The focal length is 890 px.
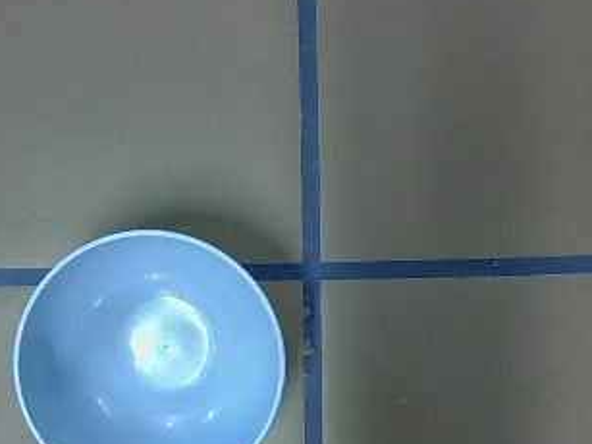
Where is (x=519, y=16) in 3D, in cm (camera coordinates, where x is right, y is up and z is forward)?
(12.1, 11.1, 48.6)

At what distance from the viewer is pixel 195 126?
49.4cm

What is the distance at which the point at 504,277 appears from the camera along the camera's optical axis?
49.3 centimetres

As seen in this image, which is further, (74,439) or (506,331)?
(506,331)

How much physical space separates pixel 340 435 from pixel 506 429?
93 millimetres

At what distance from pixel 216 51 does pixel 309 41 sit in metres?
0.05

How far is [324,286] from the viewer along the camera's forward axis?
497 mm

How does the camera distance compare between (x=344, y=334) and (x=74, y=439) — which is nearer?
(x=74, y=439)

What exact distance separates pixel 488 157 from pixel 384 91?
6.7cm

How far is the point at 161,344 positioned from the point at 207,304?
0.121 ft

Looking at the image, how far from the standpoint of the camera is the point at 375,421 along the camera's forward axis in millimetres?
500

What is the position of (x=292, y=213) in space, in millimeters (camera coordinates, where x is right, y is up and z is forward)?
(-2, 5, 496)

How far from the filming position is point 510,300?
0.49 metres

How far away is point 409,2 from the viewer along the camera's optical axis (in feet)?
1.60

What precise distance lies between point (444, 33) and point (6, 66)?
0.784 feet

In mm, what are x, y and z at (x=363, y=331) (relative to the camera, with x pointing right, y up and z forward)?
(38, -61, 498)

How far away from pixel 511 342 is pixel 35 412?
257 millimetres

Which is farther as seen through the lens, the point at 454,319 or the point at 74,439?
the point at 454,319

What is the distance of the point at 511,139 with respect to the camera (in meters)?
0.49

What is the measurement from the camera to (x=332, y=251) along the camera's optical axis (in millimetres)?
496

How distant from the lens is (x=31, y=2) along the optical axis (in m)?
0.49
